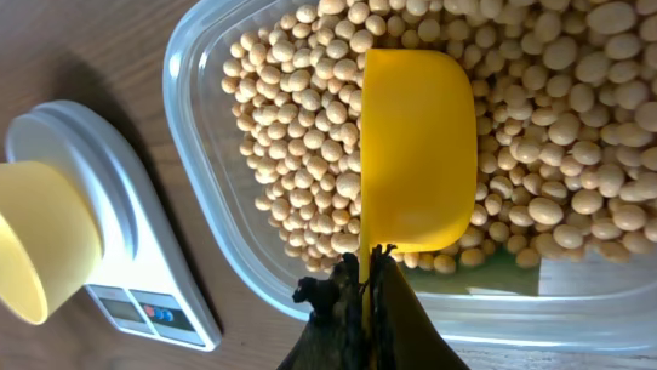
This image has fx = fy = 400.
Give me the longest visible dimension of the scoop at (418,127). about 5.5 centimeters
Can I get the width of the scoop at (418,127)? about 3.1 centimeters
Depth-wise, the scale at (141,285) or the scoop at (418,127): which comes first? the scoop
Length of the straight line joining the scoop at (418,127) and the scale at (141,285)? about 30.5 centimeters
